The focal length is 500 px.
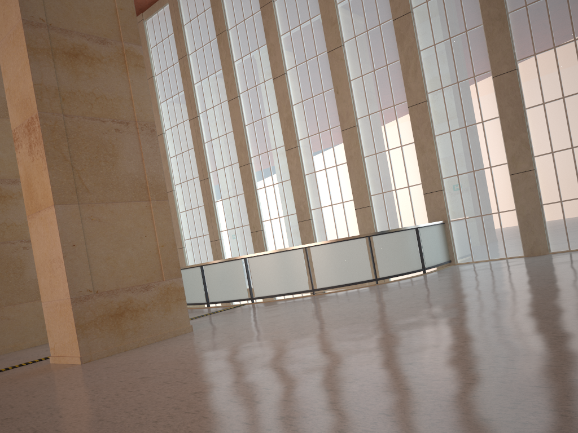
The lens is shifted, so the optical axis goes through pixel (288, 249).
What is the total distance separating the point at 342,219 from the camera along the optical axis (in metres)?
22.6

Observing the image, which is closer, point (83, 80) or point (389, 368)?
point (389, 368)

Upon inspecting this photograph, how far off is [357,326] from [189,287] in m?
12.3

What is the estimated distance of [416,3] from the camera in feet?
63.2

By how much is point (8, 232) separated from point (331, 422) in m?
15.2

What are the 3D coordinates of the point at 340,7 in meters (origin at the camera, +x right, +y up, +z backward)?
(2.19, 10.39, -21.45)

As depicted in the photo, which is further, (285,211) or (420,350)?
(285,211)

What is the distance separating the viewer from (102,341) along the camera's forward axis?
1129 centimetres

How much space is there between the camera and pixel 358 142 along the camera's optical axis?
70.4 feet

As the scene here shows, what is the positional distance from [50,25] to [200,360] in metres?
8.46

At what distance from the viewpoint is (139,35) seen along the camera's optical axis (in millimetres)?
13165

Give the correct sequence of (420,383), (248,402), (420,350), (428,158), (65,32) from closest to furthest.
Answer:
(420,383), (248,402), (420,350), (65,32), (428,158)

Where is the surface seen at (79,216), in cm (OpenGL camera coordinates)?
(-473, 75, -1127)

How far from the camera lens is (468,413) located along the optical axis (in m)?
4.30

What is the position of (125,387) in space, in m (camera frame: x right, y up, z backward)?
(-2.54, -2.15, -7.78)

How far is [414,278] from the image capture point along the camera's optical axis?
55.1 feet

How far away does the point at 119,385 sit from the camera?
314 inches

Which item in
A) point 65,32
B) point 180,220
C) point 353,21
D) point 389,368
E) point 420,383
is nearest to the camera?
point 420,383

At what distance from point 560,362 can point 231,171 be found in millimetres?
23032

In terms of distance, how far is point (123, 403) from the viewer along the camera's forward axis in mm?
6767

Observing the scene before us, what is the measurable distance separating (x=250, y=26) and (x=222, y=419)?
23.4 meters

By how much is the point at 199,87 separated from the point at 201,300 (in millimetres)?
13588

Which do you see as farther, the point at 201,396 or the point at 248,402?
the point at 201,396
